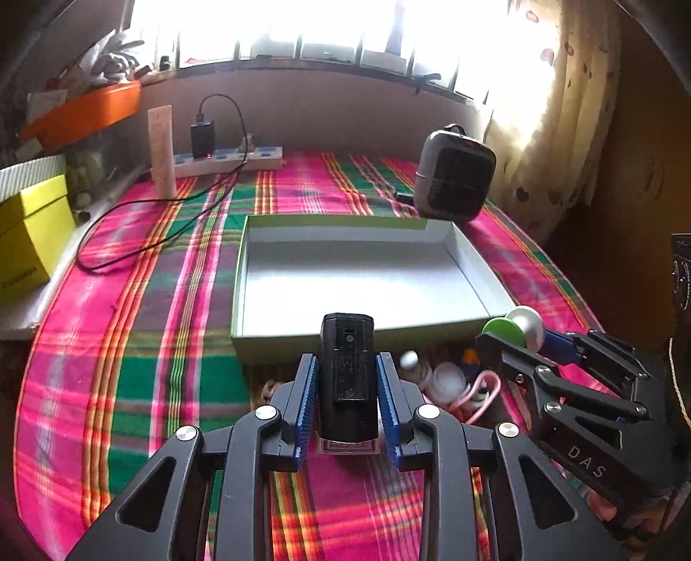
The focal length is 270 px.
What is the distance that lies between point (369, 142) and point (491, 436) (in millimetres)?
663

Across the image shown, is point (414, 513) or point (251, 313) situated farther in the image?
point (251, 313)

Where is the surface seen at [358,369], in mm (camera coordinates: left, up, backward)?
(-6, -32, -110)

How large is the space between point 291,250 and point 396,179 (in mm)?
315

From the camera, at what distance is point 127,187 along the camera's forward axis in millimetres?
351

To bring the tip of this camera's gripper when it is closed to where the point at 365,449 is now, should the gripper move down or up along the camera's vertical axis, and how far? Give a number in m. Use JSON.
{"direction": "down", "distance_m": 0.033}

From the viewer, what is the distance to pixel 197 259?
0.244 m

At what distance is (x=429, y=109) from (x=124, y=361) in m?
0.774

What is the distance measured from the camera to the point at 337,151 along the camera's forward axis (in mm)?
560

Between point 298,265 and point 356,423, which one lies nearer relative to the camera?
point 356,423

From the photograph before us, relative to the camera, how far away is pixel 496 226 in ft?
1.363

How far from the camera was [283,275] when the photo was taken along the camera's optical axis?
0.242 meters

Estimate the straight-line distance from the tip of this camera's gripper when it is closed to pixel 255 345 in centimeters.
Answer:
6.3

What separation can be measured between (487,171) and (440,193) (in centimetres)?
8.3

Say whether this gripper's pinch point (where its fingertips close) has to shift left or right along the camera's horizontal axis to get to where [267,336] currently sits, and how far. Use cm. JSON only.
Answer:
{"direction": "left", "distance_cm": 4.6}

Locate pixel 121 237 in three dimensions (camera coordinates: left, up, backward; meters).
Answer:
(0.288, 0.072, -0.247)

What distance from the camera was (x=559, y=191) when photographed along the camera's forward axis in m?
0.634

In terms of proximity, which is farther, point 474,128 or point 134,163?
point 474,128

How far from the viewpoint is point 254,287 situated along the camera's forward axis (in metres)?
0.227

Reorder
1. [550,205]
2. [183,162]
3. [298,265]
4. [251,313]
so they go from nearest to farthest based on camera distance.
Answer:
[251,313]
[298,265]
[183,162]
[550,205]

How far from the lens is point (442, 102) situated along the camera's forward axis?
0.541m

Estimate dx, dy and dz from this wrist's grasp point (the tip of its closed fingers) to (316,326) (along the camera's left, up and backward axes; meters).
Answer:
(0.022, 0.009, -0.078)

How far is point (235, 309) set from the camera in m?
0.165

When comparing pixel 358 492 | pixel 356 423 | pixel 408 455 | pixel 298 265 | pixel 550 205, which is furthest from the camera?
pixel 550 205

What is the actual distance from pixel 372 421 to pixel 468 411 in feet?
0.348

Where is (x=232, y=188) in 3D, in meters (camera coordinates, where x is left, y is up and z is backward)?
(0.171, 0.159, -0.358)

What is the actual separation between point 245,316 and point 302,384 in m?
0.126
